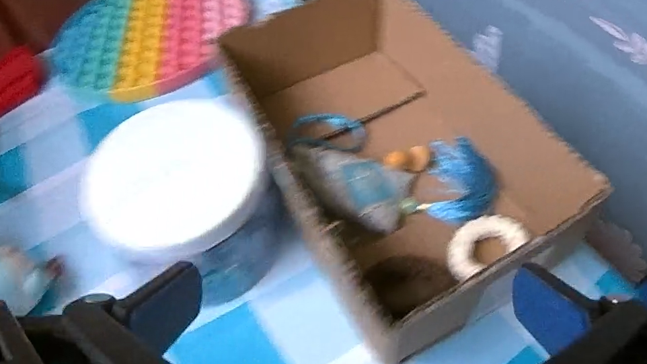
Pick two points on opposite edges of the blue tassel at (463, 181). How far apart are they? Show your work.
Real size ≈ 3.7 cm
Opposite edges: (438, 179), (496, 184)
Apparent size = sqrt((496 - 438)^2 + (184 - 179)^2) = 58 px
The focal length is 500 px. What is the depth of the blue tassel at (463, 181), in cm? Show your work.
Distance = focal length * real size / apparent size = 500 * 3.7 / 58 = 31.9 cm
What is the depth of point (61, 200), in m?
0.320
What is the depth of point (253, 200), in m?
0.244
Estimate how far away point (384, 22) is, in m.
0.385
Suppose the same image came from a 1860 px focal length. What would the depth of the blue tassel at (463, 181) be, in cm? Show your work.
Distance = focal length * real size / apparent size = 1860 * 3.7 / 58 = 118.7 cm
